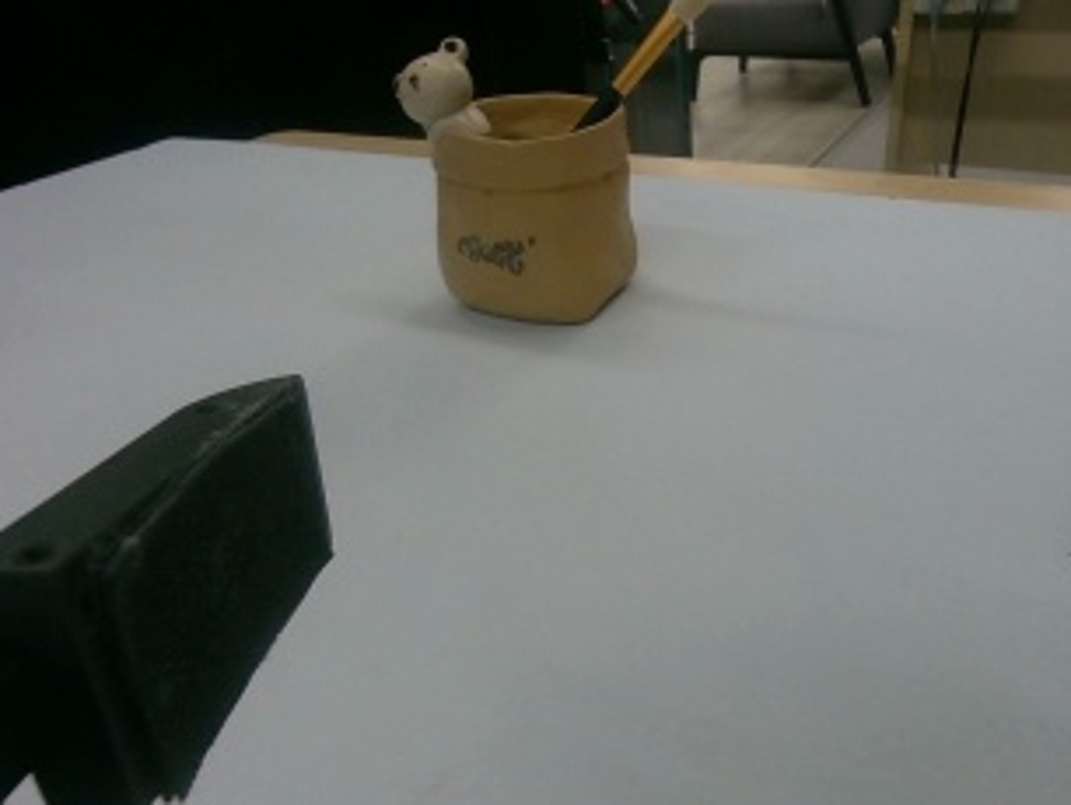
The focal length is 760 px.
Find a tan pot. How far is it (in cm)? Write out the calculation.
Pixel: (537, 236)
Edge pixels: (439, 215), (628, 203)
Size in pixels = √((628 - 439)² + (215 - 203)²) = 189 px
Physical size ≈ 7.7 cm
Distance from the camera = focal length × physical size / size in pixels = 760 × 7.7 / 189 = 31.0 cm
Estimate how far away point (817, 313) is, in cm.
30.8
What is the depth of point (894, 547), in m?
0.199
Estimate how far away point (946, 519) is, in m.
0.206
